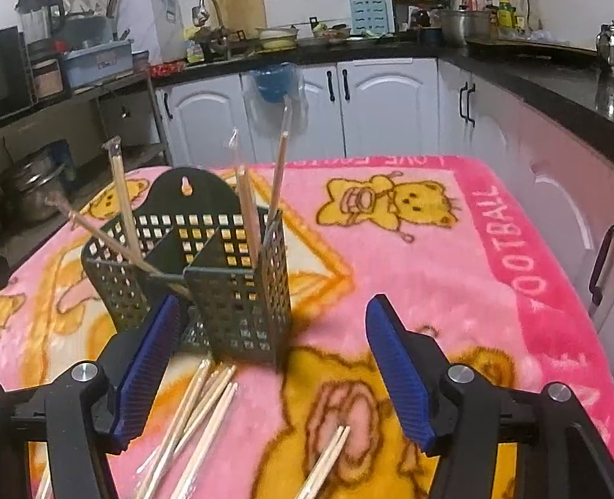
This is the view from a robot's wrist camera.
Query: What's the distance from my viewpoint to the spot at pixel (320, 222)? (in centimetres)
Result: About 52 cm.
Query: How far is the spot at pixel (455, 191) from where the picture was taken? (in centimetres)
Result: Its depth is about 55 cm.
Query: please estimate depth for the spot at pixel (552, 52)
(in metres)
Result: Estimated at 0.74 m.
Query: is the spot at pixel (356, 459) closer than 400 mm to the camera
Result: yes
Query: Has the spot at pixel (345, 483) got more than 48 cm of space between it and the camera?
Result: no
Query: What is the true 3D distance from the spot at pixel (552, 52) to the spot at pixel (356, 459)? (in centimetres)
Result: I get 108 cm.
